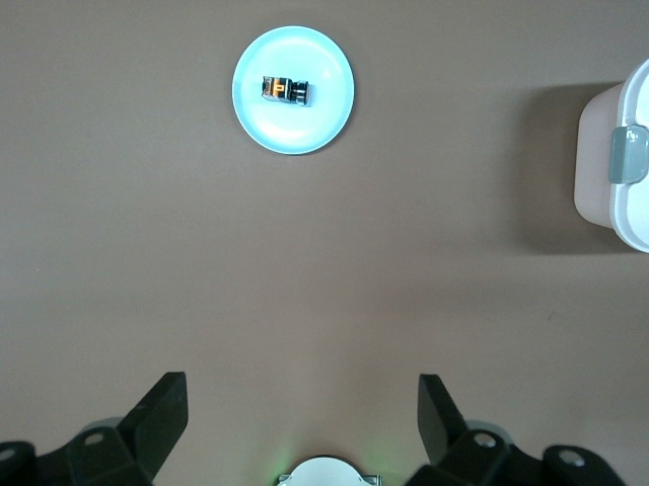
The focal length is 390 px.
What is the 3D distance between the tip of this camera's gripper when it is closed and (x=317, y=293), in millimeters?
496

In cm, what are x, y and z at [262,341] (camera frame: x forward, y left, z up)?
(68.1, 11.4, -16.4)

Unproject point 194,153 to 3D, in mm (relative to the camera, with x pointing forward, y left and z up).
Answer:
(632, 216, 152)

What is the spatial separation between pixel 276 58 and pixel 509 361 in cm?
62.1

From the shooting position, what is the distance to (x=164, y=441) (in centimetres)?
13.1

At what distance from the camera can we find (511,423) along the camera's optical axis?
68.0 cm

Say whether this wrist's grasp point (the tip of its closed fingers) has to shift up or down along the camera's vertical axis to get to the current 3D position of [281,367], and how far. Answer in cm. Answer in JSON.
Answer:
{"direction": "down", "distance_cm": 14.7}

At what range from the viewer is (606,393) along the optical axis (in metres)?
0.659

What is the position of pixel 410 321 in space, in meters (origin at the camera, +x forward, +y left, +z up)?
(0.658, -0.138, -0.124)

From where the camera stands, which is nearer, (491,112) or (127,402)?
(491,112)

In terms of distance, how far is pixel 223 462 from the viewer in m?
0.728

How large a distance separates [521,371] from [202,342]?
551mm

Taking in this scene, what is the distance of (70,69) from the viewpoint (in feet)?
2.039

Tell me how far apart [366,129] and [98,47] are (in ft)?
1.447

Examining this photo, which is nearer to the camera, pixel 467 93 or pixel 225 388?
pixel 467 93

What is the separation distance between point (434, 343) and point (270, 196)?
36.8 centimetres

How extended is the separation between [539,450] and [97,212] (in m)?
0.868

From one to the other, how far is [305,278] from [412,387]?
26.5 centimetres

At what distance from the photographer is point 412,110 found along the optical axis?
602mm

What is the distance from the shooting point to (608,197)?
1.602 feet

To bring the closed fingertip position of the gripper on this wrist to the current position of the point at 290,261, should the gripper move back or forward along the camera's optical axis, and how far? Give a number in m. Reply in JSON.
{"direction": "forward", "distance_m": 0.489}

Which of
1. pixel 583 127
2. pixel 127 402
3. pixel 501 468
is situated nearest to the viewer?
pixel 501 468

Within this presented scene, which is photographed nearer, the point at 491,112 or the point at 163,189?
the point at 491,112

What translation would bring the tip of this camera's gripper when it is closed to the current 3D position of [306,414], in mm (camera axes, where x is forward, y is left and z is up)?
(536, 27, -237)

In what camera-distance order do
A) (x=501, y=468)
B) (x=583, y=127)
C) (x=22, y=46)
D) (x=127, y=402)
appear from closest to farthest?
1. (x=501, y=468)
2. (x=583, y=127)
3. (x=22, y=46)
4. (x=127, y=402)

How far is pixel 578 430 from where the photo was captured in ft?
2.212

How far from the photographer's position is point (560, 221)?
2.020 ft
